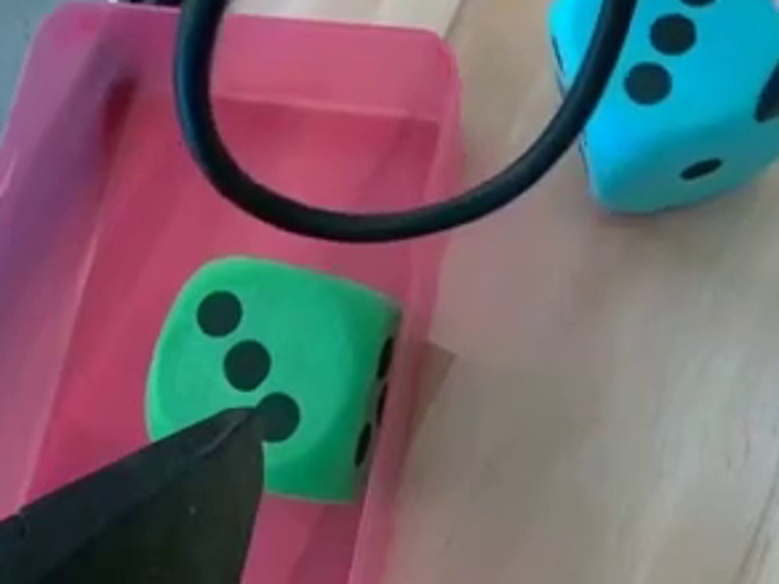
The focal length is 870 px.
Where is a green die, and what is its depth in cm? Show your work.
Position in the image: (276, 334)
Endpoints: (158, 340), (380, 408)
Size in the image = sqrt((380 - 158)**2 + (408 - 340)**2) = 232 px
Real size ~ 8.3 cm
Depth = focal length * real size / size in the image = 870 * 8.3 / 232 = 31.1 cm
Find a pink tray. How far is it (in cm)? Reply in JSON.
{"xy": [102, 222], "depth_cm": 41.4}
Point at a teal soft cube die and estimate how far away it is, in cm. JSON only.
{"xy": [678, 145], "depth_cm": 31.4}
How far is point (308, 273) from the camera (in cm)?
31.2
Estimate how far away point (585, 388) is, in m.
0.367
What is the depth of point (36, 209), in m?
0.380
